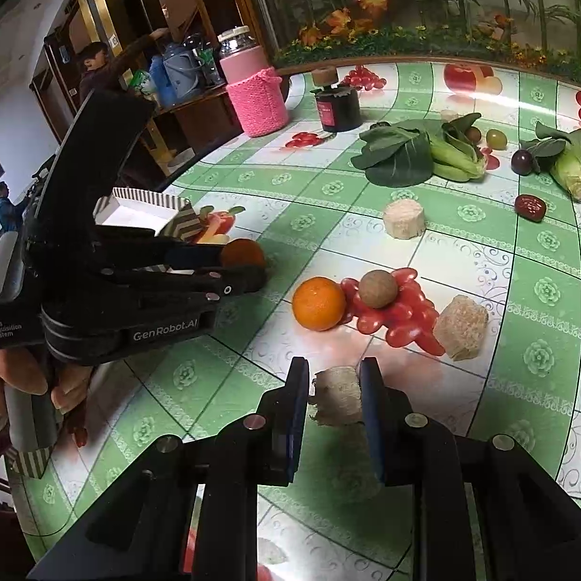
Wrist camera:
Quick one: tapping the grainy tan cube at [460, 327] to move it nearer the orange at [317, 299]. left or right side, as seen in the image?
Right

If the photo were cut along a vertical line running between the grainy tan cube at [460, 327] and the orange at [317, 299], which piece would hold the orange at [317, 299], the right or left one?
Left

